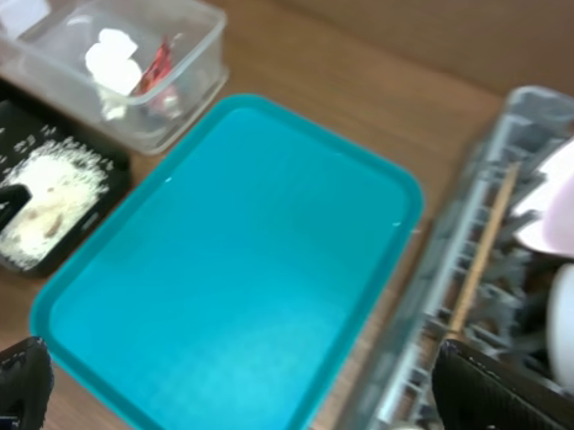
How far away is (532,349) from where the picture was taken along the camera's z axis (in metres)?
0.407

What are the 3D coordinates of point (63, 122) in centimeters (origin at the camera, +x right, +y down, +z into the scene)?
(-29.8, -12.4, 50.1)

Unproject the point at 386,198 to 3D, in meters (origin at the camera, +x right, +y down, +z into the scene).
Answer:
(0.122, -0.020, 0.515)

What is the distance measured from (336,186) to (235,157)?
0.446 ft

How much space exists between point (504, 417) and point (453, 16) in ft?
2.019

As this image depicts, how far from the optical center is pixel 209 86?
0.561m

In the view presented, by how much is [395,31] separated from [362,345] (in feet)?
1.553

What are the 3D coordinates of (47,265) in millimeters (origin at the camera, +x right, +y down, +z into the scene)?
(-259, 55, 404)

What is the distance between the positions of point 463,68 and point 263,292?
0.457 meters

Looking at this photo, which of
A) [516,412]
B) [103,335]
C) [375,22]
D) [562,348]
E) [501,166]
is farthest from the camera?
[375,22]

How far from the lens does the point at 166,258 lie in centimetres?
44.6

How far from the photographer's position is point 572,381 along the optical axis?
14.11 inches

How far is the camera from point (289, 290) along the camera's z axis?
445 mm

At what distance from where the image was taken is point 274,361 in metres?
0.408

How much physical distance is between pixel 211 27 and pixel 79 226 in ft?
1.008

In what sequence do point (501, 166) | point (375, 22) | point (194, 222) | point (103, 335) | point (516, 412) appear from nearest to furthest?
point (516, 412), point (103, 335), point (194, 222), point (501, 166), point (375, 22)

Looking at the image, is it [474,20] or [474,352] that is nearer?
[474,352]

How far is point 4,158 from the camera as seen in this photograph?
19.04 inches

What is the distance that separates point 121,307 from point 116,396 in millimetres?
89

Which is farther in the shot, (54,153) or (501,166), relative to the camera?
(501,166)

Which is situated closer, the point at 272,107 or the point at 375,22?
the point at 272,107

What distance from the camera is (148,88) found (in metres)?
0.542

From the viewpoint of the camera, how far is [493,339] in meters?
0.433
